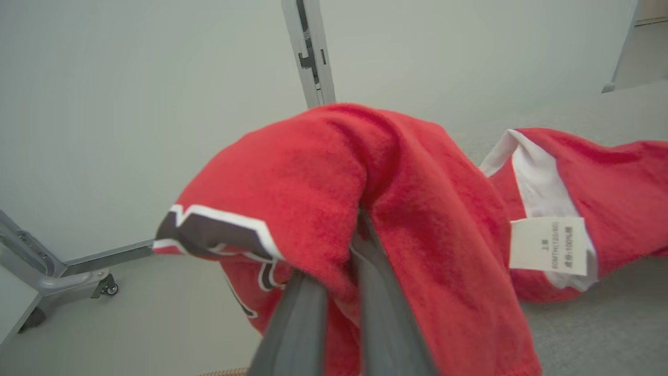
The jersey located at (324, 178) is at a depth of nine centimetres.
From the viewpoint of this photo, the spot at (227, 348) is fifty-eight centimetres away.
The spot at (82, 14) sits fifty-one centimetres from the camera.
In camera coordinates, the spot at (512, 190) has a depth of twenty-one centimetres.
Of the spot at (263, 171) and the spot at (86, 276), the one nearer the lens is the spot at (263, 171).
